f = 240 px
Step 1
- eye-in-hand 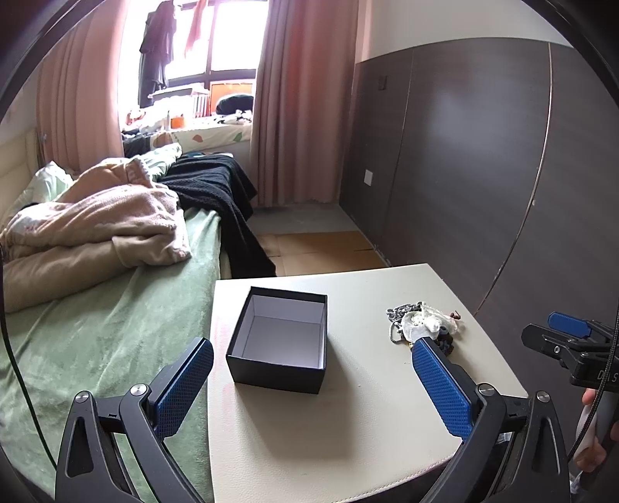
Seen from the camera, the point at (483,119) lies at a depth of 52 cm.
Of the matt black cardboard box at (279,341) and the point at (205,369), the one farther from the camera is the matt black cardboard box at (279,341).
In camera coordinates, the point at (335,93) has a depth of 126 cm.
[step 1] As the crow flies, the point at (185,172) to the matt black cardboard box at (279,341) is 101 cm.
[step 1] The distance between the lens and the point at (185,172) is 95 cm.
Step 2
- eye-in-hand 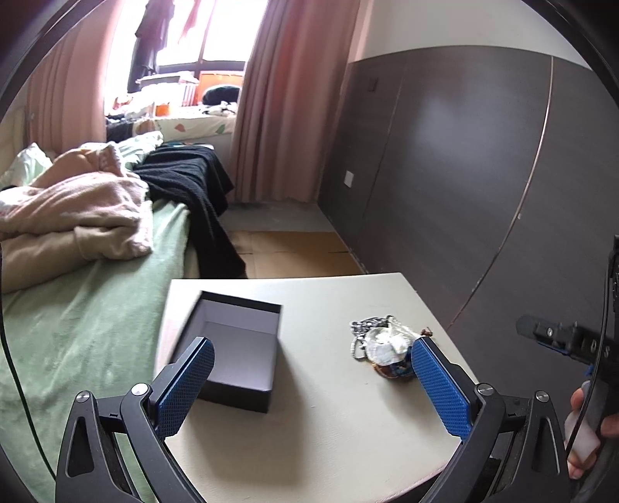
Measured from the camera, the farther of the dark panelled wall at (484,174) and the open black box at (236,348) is the dark panelled wall.
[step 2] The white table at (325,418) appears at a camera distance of 23 cm.
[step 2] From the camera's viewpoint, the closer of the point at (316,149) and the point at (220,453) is the point at (220,453).
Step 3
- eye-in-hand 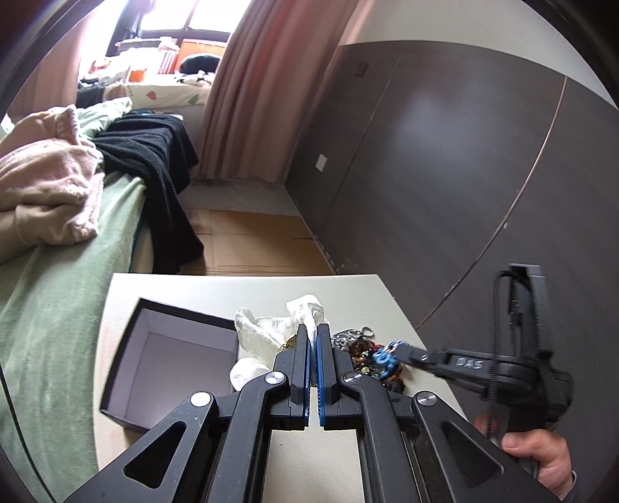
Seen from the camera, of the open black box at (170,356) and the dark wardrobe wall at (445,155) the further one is the dark wardrobe wall.
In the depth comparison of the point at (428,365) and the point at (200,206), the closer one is the point at (428,365).
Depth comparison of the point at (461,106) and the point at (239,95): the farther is the point at (239,95).
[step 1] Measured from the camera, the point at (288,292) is 31 cm away.
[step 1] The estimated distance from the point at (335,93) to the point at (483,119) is 108 cm.
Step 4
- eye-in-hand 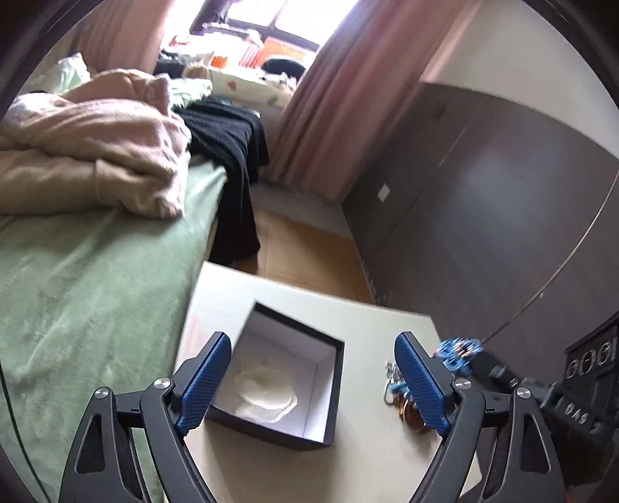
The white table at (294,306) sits 32 cm from the camera.
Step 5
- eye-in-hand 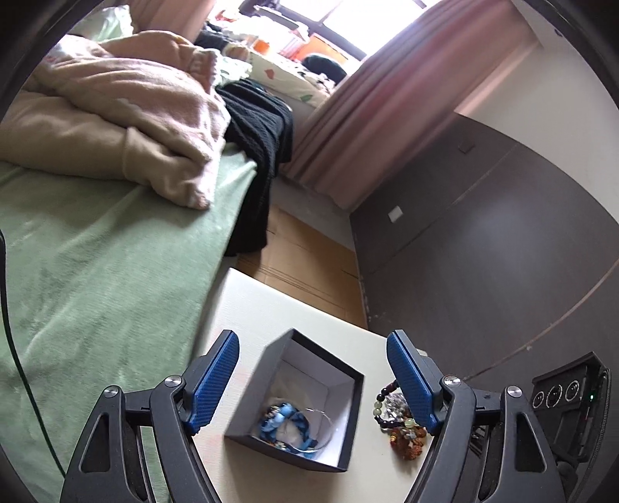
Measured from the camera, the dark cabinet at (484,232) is 77 cm away.
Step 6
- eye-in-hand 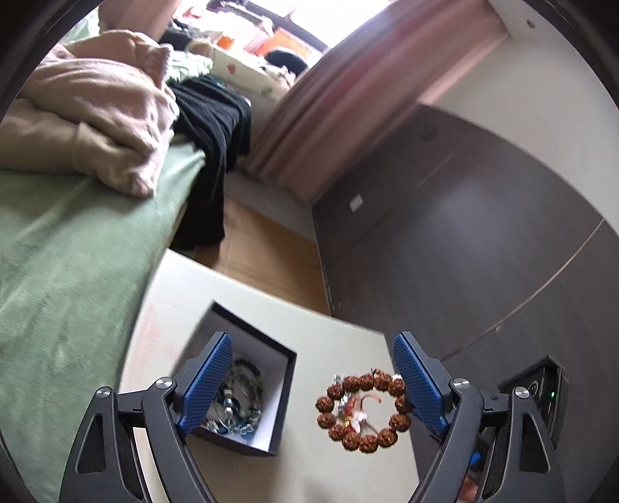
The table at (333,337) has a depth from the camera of 38 cm.
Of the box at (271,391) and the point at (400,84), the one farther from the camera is the point at (400,84).
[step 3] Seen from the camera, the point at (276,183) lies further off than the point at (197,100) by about 58 cm.
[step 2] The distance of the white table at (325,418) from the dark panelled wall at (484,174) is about 75 cm.
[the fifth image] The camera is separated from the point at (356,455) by 23 cm.
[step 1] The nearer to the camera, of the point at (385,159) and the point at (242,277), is the point at (242,277).
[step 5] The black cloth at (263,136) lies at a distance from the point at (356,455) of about 69 cm.
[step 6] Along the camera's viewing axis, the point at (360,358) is 39 cm out.
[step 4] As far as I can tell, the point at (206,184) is 44 cm from the camera.
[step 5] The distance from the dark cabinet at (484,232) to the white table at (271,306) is 91 cm.
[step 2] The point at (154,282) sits 34 cm from the camera.
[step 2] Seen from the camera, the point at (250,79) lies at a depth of 106 cm.
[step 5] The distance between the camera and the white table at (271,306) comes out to 30 cm.
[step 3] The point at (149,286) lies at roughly 25 cm from the camera.
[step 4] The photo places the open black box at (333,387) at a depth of 20 cm.
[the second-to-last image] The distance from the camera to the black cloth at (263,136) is 54 cm.
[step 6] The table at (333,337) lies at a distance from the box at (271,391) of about 18 cm.
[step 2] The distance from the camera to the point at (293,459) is 18 cm.
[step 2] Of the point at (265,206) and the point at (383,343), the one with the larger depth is the point at (265,206).
